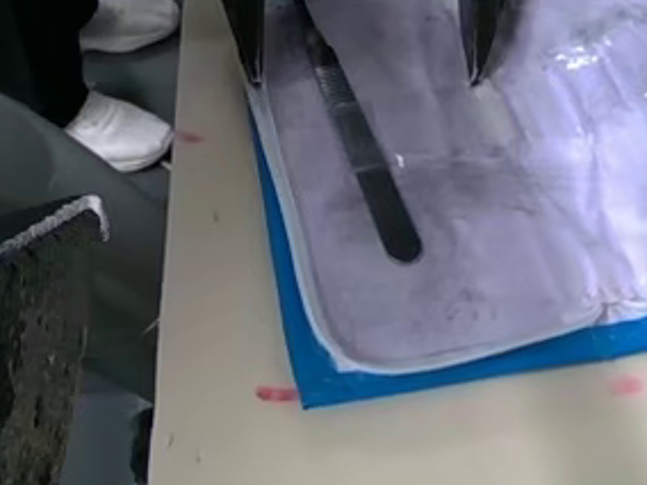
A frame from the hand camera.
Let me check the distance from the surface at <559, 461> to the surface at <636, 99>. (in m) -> 0.116
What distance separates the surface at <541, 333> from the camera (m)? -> 0.245
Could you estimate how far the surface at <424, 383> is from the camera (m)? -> 0.241
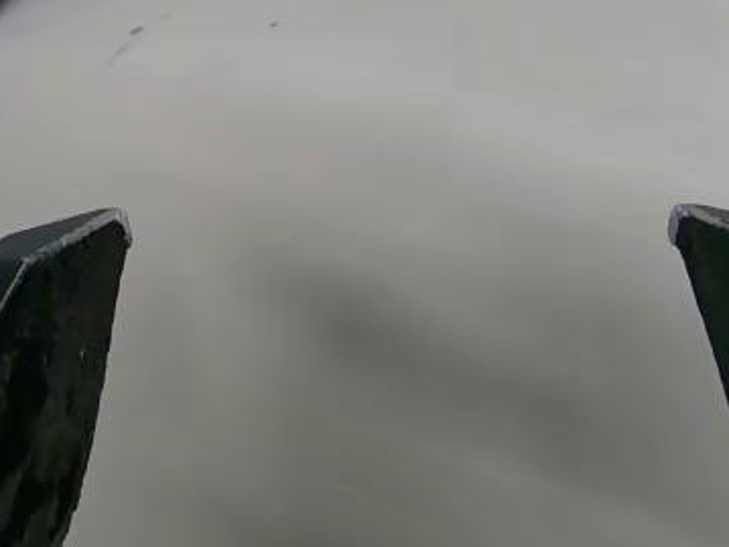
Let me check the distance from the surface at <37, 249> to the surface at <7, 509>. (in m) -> 0.023
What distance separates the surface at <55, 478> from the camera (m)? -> 0.074
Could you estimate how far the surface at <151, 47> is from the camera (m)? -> 0.220
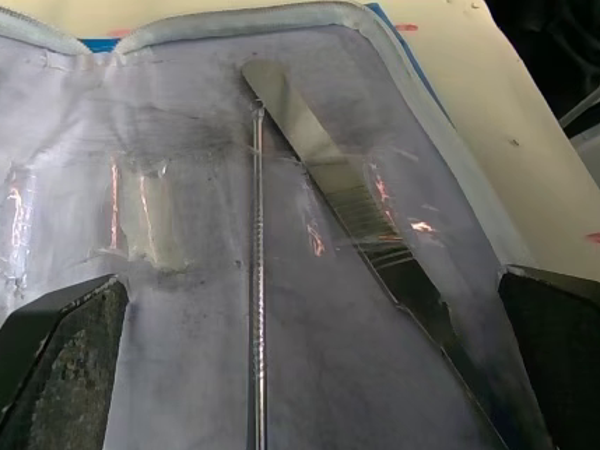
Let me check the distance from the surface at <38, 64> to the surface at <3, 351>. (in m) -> 0.102
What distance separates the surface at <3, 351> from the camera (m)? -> 0.065
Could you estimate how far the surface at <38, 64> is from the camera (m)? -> 0.143
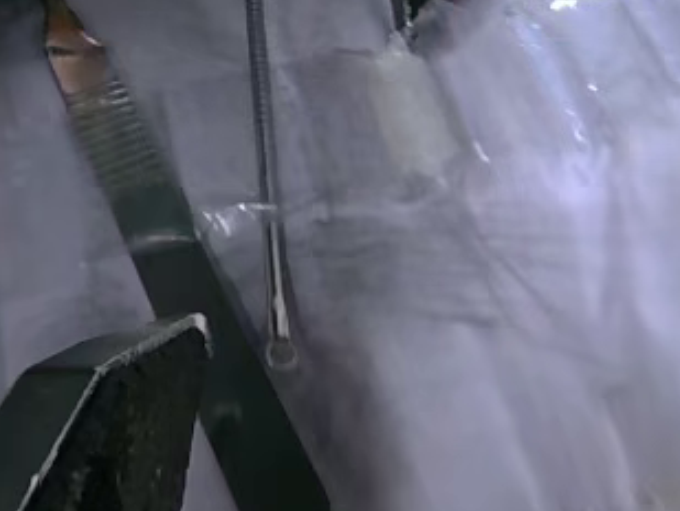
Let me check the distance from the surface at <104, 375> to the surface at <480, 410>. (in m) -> 0.062
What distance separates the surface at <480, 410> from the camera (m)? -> 0.121
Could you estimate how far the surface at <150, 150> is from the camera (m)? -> 0.148
